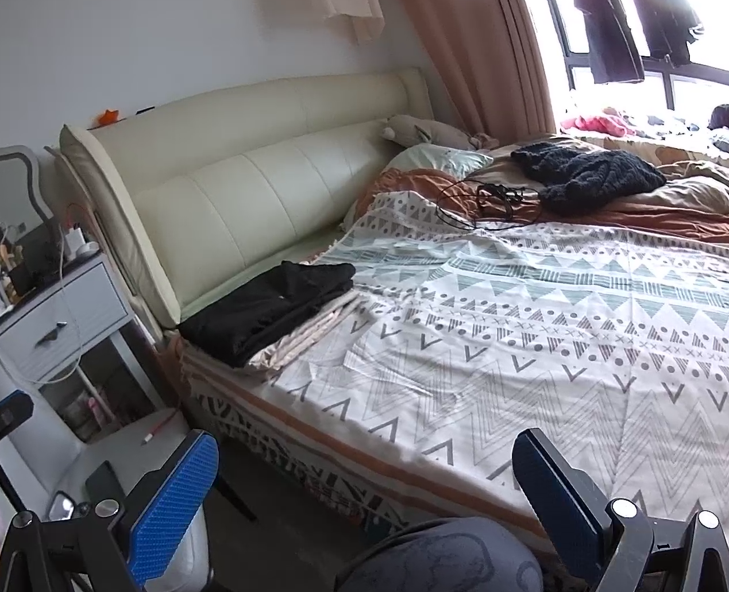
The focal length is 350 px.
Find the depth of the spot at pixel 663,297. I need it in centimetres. 50.6 centimetres
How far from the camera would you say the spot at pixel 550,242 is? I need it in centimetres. 84.2 centimetres
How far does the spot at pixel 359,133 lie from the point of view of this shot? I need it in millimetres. 1472 millimetres
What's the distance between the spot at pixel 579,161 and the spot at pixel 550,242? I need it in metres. 0.495 metres
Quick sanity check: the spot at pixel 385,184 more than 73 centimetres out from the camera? yes
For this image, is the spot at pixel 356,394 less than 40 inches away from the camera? yes
